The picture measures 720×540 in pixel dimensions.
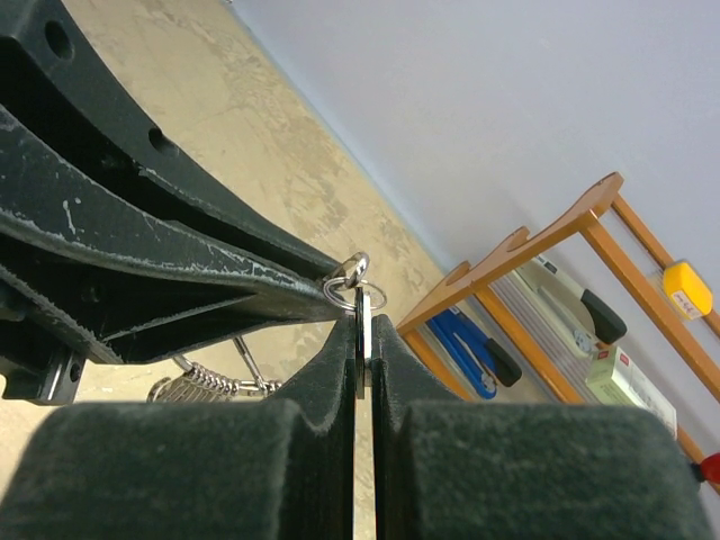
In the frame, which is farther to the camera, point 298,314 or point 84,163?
point 298,314

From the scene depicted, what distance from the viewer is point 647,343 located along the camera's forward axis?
58.9 cm

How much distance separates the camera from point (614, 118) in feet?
1.655

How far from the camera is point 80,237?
92mm

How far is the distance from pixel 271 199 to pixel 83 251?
1.651 feet

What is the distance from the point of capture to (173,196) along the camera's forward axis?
119 mm

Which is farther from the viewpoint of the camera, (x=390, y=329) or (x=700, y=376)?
(x=700, y=376)

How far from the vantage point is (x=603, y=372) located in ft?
1.626

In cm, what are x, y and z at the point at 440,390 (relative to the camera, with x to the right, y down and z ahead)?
(1.4, 2.2, 8.4)

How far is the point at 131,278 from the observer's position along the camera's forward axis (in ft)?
0.433

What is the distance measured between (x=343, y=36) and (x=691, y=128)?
18.54 inches

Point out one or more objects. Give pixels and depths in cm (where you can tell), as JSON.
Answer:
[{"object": "silver spring clip", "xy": [198, 383]}, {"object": "flat silver key", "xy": [359, 363], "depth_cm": 10.3}, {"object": "keyring", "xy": [350, 282]}]

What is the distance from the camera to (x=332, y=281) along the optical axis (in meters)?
0.146

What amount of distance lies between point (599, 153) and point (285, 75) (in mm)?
485

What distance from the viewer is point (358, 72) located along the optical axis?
66.8 centimetres

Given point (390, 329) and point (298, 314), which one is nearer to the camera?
point (390, 329)

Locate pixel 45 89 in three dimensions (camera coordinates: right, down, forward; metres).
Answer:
(-0.069, -0.040, 0.093)

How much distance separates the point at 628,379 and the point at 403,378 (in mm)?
507
